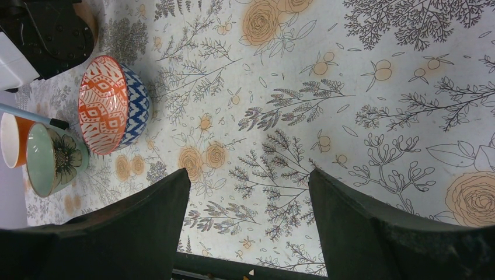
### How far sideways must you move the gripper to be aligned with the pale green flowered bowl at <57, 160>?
Just about 28.3 cm to the left.

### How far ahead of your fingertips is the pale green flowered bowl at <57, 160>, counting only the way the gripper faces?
Approximately 13.3 cm.

